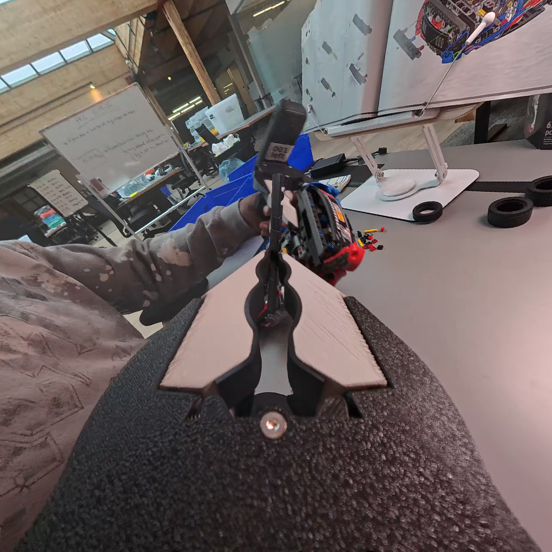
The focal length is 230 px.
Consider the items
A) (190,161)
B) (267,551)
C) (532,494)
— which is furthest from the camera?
(190,161)

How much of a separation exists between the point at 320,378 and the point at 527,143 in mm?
640

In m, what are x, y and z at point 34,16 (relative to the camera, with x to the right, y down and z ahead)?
(-3.653, -3.927, 3.501)

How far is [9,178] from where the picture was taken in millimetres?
4669

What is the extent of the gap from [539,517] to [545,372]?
4.21 inches

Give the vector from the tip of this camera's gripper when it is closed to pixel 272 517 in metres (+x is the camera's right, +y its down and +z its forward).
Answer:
(-0.001, 0.056, -0.113)

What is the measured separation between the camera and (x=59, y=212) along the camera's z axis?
202.7 cm

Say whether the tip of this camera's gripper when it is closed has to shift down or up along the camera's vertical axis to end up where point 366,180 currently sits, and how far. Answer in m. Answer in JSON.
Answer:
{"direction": "up", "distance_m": 0.236}

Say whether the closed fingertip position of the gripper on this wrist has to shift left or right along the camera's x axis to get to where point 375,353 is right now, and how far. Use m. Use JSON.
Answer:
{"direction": "right", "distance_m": 0.031}

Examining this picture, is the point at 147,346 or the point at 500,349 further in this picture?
the point at 500,349

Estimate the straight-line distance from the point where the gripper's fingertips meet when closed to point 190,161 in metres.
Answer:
2.796

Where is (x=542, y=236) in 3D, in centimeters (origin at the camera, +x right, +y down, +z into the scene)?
(33.1, -4.9, 28.7)

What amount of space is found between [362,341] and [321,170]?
0.779m

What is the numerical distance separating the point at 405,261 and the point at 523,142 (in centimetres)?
36.2

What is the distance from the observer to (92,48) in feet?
16.395

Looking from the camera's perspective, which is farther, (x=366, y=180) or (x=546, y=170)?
(x=366, y=180)

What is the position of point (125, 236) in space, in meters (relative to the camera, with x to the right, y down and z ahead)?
(-2.100, -0.552, 3.232)

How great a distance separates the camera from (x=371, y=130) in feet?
1.325

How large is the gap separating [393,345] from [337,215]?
19.1cm

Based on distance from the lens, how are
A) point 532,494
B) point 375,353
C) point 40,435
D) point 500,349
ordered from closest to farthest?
point 375,353 → point 532,494 → point 40,435 → point 500,349

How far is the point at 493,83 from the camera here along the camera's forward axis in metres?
0.258

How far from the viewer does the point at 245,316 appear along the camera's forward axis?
3.39 inches

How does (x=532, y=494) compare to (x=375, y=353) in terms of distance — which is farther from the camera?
(x=532, y=494)

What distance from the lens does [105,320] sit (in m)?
0.338

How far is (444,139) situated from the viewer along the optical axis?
2015mm

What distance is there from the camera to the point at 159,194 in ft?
9.487

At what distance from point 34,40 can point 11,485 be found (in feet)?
20.331
